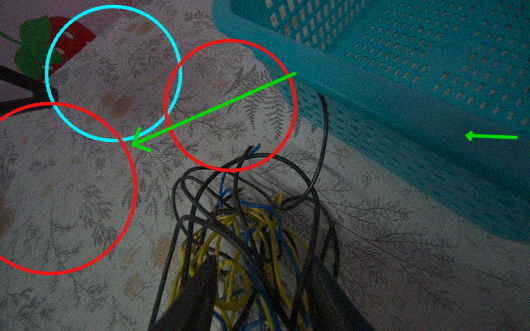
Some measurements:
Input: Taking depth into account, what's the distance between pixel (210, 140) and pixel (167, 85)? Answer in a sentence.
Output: Going straight from pixel (210, 140) to pixel (167, 85) covers 12.6 centimeters.
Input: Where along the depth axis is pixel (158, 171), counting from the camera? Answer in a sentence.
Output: The distance between the lens and pixel (158, 171) is 21.5 centimeters.
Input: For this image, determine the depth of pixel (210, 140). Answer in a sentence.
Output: From the lens, pixel (210, 140) is about 21.4 centimeters away.
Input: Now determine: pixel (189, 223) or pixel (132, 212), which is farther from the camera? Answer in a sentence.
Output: Checking pixel (189, 223) against pixel (132, 212), the farther from the camera turns out to be pixel (132, 212).
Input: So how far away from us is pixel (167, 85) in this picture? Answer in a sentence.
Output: In this image, the depth of pixel (167, 85) is roughly 27.1 centimeters.
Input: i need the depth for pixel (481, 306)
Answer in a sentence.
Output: Relative to the camera, pixel (481, 306) sits at a depth of 11.4 centimeters.
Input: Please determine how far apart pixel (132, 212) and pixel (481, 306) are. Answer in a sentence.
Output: The estimated distance from pixel (481, 306) to pixel (132, 212) is 29.0 centimeters.
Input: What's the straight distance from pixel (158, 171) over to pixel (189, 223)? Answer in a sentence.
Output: Measured in 3D, the distance from pixel (158, 171) to pixel (189, 223) is 11.5 centimeters.
